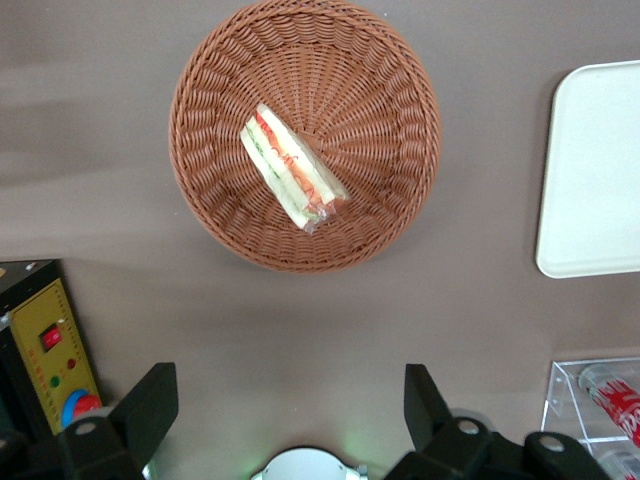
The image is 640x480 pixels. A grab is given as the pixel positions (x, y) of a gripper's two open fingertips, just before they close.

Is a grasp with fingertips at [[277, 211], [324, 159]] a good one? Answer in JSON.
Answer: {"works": true}

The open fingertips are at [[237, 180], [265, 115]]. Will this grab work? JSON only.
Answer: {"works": false, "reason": "slips"}

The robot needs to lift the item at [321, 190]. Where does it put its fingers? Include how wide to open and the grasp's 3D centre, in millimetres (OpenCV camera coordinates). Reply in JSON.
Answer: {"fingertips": [[271, 205], [325, 159]], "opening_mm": 72, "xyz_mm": [-25, -62, 389]}

